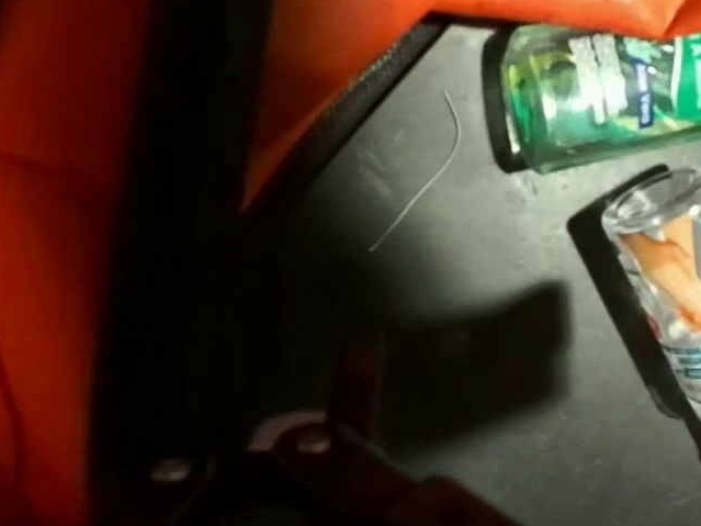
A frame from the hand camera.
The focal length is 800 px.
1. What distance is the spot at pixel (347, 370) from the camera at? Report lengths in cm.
Roughly 14.0cm from the viewpoint.
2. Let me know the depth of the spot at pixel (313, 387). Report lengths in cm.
About 22.9cm from the camera.
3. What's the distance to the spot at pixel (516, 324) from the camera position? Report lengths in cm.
Depth: 23.4cm.
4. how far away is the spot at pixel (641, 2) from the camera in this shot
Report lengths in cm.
Depth: 19.2cm.
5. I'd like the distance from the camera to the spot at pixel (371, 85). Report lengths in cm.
About 21.7cm from the camera.
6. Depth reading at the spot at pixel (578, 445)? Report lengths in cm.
Around 24.2cm.
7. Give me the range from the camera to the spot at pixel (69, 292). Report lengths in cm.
Its depth is about 12.8cm.
